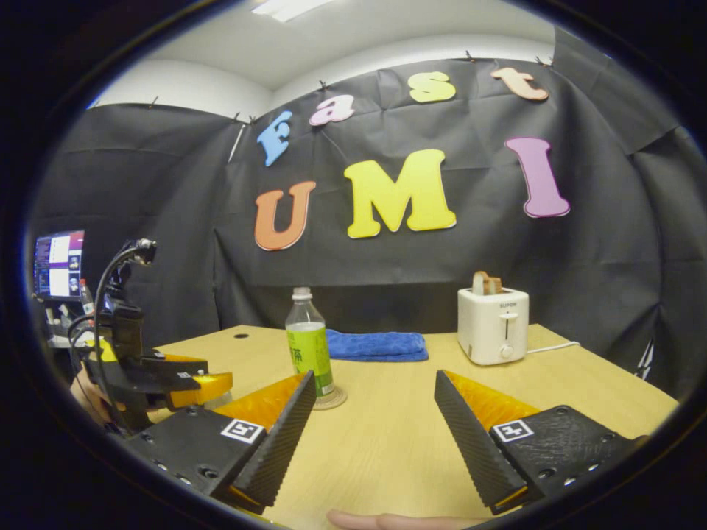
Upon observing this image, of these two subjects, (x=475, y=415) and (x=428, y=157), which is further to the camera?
(x=428, y=157)

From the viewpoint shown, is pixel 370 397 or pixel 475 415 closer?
pixel 475 415

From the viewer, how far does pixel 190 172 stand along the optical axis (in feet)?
3.462

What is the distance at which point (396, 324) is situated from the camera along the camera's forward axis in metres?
0.726

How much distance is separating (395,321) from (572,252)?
1.982 ft

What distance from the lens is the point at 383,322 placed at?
0.744 m

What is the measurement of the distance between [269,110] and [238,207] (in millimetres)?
904

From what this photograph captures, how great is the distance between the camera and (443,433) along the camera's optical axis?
8.42 inches

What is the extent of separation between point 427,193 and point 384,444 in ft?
2.381

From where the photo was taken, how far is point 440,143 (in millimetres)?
682

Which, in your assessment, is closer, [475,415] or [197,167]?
[475,415]

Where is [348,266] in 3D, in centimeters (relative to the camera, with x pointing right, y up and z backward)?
(-1.7, -0.4, -80.3)

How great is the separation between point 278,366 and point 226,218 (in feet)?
3.382

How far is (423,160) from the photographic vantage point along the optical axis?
2.303 feet

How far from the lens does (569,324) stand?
44.3 centimetres

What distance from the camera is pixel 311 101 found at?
3.478 feet

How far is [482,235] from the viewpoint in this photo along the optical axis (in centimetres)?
59.1

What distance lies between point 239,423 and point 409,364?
48.0 centimetres

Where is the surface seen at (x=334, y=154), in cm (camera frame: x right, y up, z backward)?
(-9.1, 52.9, -90.4)

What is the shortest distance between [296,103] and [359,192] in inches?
39.24

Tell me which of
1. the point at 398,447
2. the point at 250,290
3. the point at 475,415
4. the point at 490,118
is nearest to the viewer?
the point at 475,415

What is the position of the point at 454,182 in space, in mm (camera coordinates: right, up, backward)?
(305, 296, -645)

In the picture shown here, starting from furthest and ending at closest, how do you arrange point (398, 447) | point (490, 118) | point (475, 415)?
point (490, 118)
point (398, 447)
point (475, 415)
